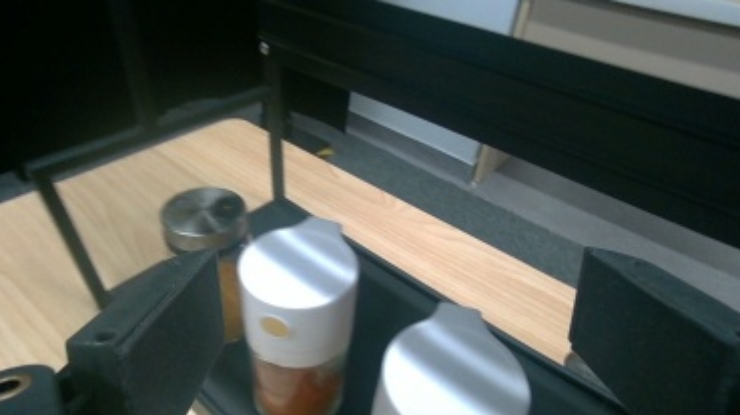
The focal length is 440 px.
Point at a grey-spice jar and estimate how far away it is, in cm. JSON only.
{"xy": [446, 395], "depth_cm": 16.7}
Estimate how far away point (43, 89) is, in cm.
124.2
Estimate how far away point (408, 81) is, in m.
0.31
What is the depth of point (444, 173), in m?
1.76
